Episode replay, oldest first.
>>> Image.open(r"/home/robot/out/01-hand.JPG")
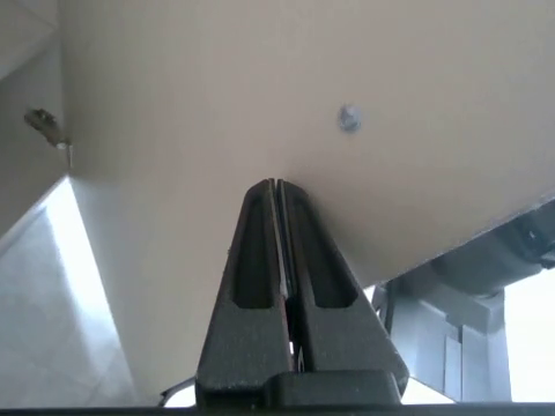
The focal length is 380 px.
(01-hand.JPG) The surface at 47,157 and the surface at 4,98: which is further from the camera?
The surface at 47,157.

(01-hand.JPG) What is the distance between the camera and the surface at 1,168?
0.625 metres.

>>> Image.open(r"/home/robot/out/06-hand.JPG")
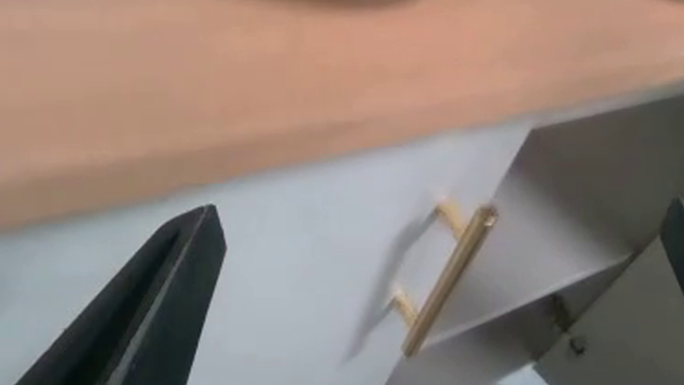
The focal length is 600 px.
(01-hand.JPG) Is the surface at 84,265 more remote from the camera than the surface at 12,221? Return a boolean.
True

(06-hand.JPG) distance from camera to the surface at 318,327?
0.410 metres.

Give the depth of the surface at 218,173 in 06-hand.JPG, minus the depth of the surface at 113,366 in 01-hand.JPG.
-0.478 metres.

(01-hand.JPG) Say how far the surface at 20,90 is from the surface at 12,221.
0.216 metres.

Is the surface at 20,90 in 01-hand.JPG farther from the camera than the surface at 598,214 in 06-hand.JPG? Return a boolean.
False

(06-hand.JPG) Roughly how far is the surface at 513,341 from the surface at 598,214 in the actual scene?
0.300 metres.

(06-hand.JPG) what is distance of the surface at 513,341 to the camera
0.992 metres.

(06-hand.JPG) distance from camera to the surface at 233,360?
0.387 metres.

